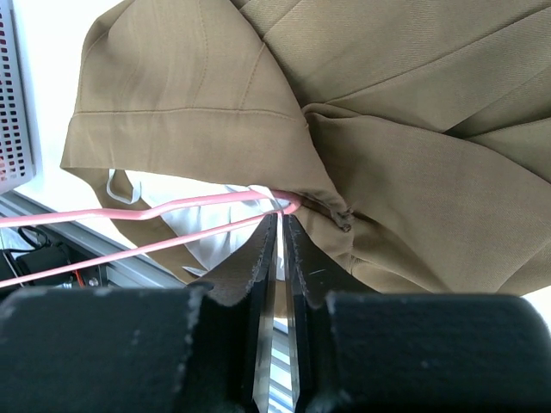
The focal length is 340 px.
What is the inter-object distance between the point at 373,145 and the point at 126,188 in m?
0.268

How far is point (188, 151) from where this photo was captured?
235mm

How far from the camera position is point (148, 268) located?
1.425 feet

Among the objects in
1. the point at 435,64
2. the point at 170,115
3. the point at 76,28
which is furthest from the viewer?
the point at 76,28

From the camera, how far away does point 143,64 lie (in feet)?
0.861

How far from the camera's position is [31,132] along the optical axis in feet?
1.721

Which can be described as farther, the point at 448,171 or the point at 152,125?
the point at 152,125

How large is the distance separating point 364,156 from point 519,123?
78mm

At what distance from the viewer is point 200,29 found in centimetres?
22.0

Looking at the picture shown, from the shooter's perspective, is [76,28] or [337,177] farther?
[76,28]

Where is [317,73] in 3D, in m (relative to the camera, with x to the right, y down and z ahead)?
(0.022, -0.080, 0.198)

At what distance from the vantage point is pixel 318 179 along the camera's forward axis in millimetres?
172

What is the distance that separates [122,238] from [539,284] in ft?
1.465

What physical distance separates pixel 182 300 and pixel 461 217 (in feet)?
0.579

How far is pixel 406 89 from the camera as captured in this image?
17.8cm

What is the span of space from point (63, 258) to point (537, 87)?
1.981 feet

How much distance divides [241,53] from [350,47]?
6.7 cm

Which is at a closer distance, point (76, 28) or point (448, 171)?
point (448, 171)

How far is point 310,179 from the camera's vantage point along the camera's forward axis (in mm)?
171

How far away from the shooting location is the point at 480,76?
16.2 cm

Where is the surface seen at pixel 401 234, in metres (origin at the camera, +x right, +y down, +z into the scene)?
(0.073, 0.015, 0.202)

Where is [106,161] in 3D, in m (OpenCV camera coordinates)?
(-0.149, -0.041, 0.289)

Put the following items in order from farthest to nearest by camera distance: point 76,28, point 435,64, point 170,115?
1. point 76,28
2. point 170,115
3. point 435,64
